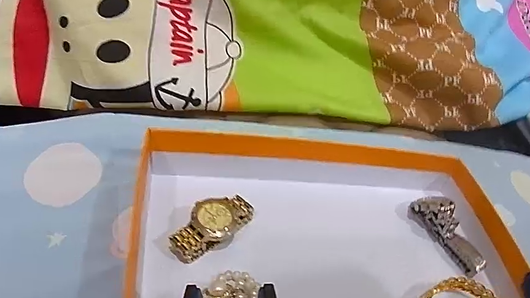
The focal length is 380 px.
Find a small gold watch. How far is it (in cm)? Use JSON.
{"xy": [217, 217], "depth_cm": 18.0}
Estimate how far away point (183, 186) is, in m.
0.205
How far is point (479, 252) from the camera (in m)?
0.195
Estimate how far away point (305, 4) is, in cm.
31.2
